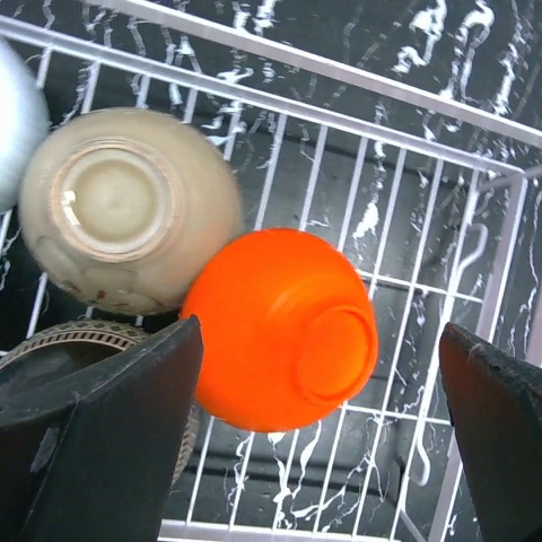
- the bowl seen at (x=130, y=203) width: 8.9cm.
